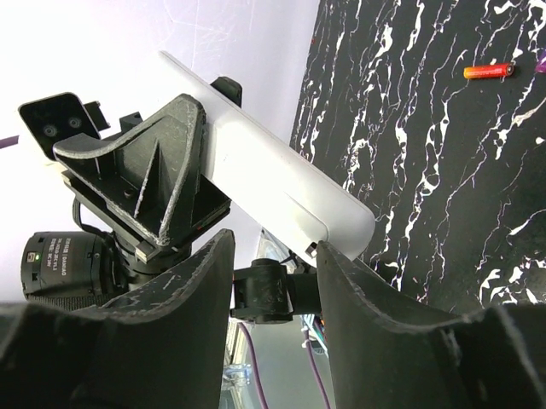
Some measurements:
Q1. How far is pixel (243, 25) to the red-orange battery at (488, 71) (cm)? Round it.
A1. 47 cm

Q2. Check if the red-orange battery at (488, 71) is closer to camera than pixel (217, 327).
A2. no

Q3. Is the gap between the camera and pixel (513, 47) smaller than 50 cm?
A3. yes

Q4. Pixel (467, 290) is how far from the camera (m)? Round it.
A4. 0.31 m

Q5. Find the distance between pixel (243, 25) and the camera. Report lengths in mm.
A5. 627 mm

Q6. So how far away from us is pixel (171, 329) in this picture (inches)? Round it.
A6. 3 in

